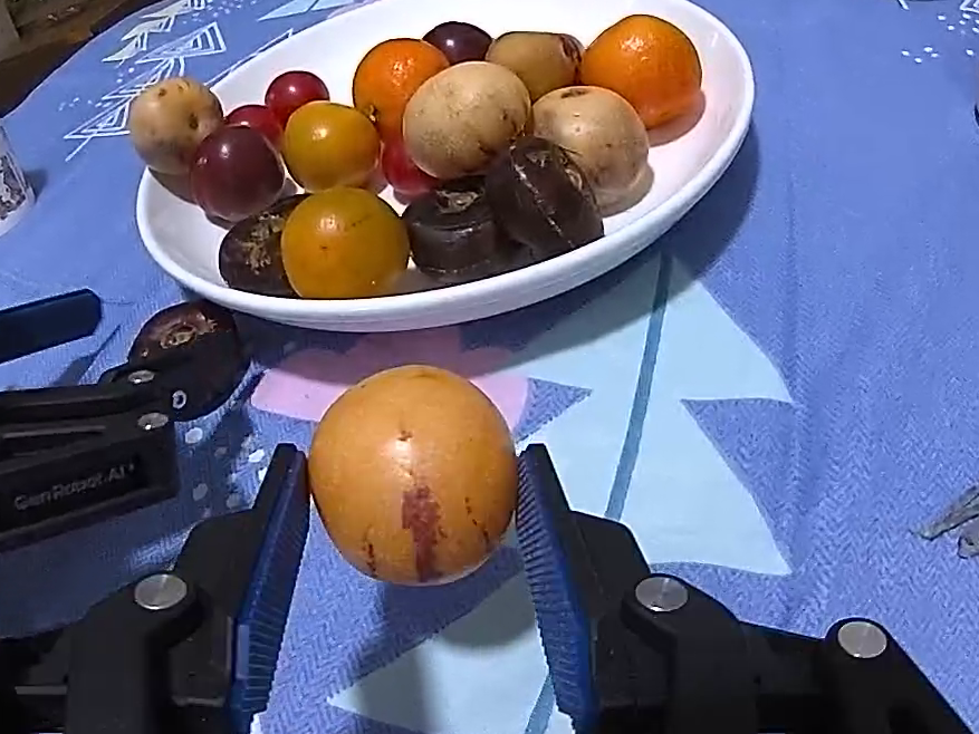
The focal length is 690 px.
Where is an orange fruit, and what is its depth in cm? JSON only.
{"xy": [413, 473], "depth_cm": 10.8}
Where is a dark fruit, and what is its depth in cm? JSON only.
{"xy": [193, 350], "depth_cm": 20.8}
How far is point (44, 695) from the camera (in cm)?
6.2
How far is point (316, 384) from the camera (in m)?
0.219
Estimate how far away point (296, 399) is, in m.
0.217
